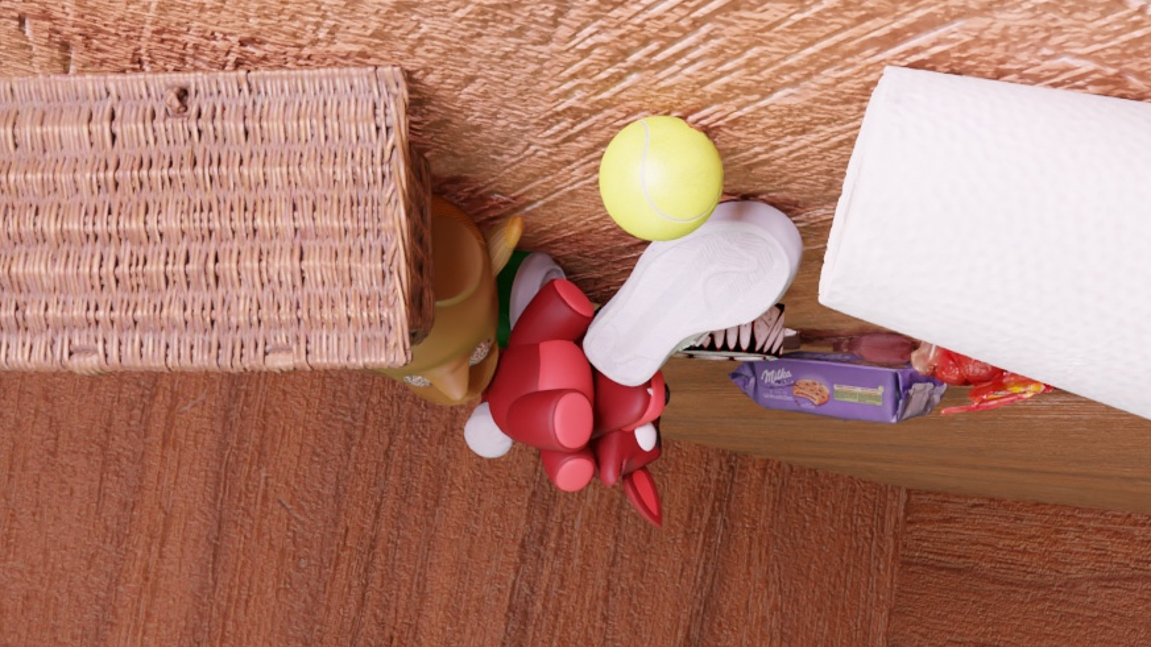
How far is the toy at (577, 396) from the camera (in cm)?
102.2
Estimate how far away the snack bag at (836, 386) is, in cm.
122.7
